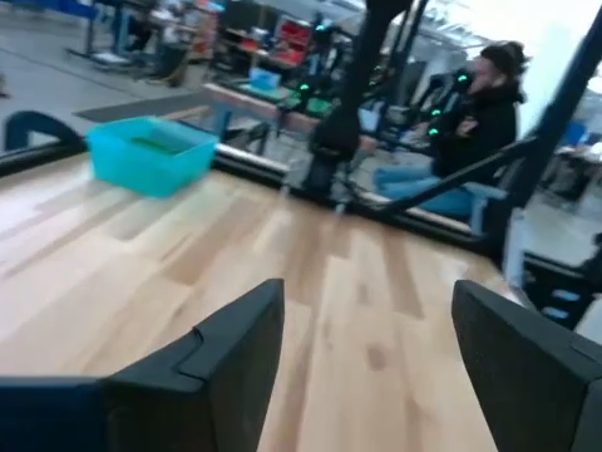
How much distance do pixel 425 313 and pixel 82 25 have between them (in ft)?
22.770

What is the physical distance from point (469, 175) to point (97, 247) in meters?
0.600

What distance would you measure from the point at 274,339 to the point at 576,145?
4.848m

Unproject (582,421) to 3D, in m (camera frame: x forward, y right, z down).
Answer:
(0.056, 0.042, 0.029)

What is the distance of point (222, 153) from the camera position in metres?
0.833

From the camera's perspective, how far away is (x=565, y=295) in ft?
2.508

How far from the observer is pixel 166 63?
5436mm

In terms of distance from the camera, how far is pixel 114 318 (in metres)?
0.357

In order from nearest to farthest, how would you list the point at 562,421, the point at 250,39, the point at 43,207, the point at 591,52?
the point at 562,421
the point at 43,207
the point at 591,52
the point at 250,39

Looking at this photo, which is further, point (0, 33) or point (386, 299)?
point (0, 33)

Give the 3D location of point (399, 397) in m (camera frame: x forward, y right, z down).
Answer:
(0.357, 0.089, 0.154)

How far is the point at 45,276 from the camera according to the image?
1.253 ft

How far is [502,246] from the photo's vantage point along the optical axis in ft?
2.440

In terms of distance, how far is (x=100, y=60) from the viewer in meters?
5.531

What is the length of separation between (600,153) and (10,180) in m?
4.819

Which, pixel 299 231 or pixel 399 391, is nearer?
pixel 399 391

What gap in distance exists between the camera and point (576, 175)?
4015mm

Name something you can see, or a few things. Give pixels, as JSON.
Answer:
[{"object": "seated person", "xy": [479, 107]}, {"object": "green tray", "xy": [156, 153]}]
